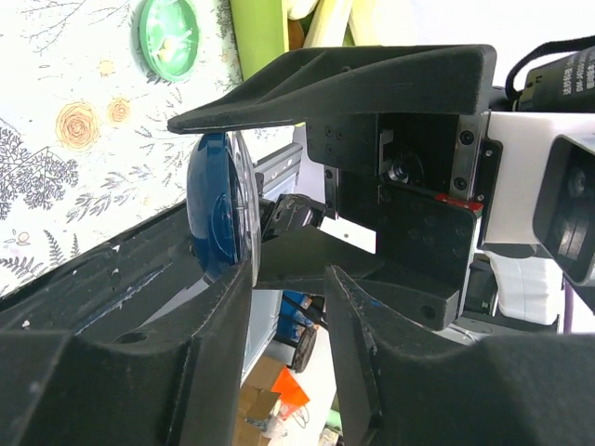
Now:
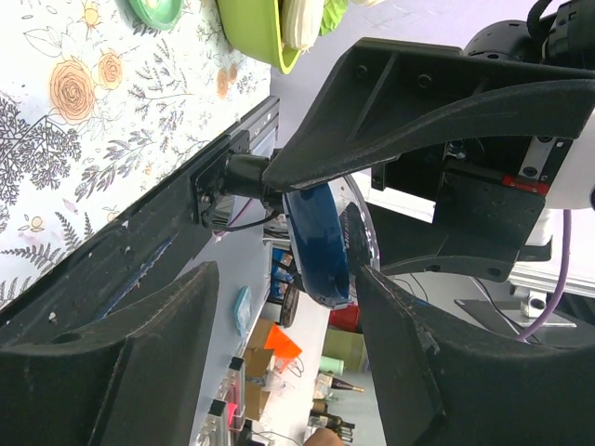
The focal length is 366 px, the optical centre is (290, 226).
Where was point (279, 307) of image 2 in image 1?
[293, 349]
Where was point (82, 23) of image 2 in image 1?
[96, 72]
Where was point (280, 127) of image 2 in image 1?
[301, 173]
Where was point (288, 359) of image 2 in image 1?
[294, 406]
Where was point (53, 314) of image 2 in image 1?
[27, 322]
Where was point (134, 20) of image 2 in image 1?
[148, 71]
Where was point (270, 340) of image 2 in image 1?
[278, 383]
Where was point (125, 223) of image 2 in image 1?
[117, 247]
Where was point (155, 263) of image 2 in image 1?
[143, 288]
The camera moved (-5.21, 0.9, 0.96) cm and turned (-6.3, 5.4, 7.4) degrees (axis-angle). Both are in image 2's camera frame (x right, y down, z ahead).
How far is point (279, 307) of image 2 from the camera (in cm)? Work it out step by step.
In image 1: (293, 349)
Lens distortion: small
Corrected for the turn = (293, 349) rotated by (6.3, -5.4, -7.4) degrees = (272, 307)
Disparity in x = 272 − 279 = -7 px, too small to triangulate
Depth ≈ 271.1 cm
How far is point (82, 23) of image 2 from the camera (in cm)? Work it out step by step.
In image 1: (96, 72)
Lens distortion: small
Corrected for the turn = (96, 72) rotated by (6.3, -5.4, -7.4) degrees = (14, 43)
Disparity in x = 14 − 82 = -68 px
Pixels from centre = 14 − 290 = -276 px
Depth = (focal length × move right − pixels from centre × move ahead) / disparity = (366 × (-5.21) − (-276) × 0.96) / (-68) = (-1906.86 − (-264.96)) / (-68) = -1641.9 / (-68) = 24.1 cm
